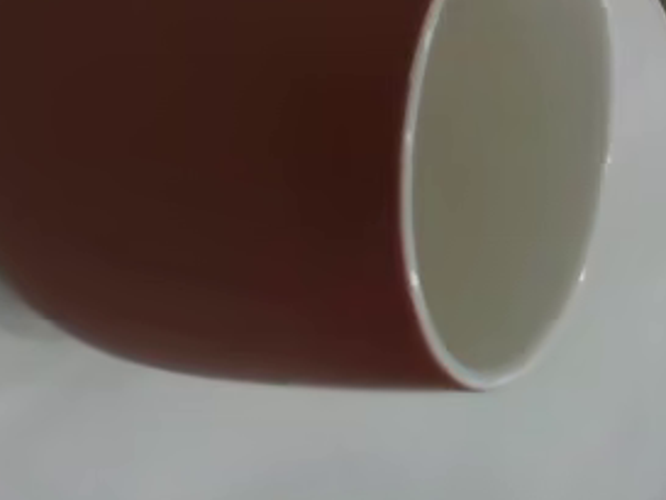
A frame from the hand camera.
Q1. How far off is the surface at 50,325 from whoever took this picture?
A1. ~28.5 cm

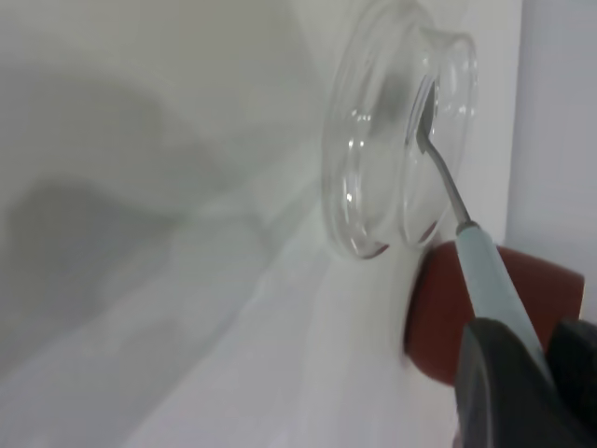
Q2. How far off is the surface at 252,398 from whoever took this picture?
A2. ~17.1 cm

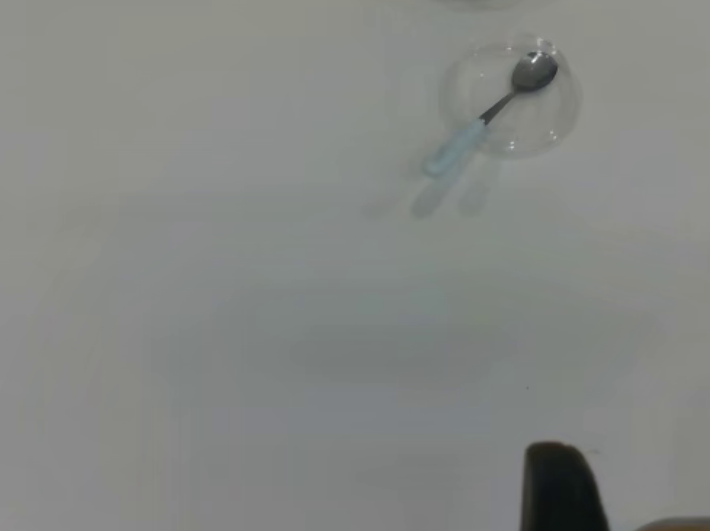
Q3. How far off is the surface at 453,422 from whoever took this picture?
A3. ~48.0 cm

